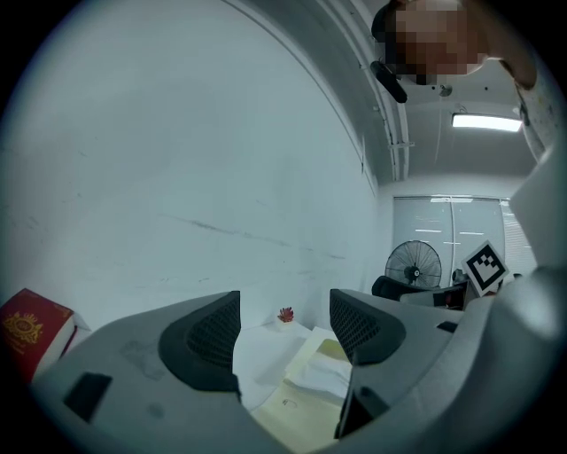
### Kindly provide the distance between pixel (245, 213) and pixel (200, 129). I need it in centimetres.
25.0 centimetres

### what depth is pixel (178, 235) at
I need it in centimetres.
24.3 centimetres

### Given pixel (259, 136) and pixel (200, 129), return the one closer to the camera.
pixel (200, 129)

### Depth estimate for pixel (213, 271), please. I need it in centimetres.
30.1 centimetres

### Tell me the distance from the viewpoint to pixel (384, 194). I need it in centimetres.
214.5 centimetres

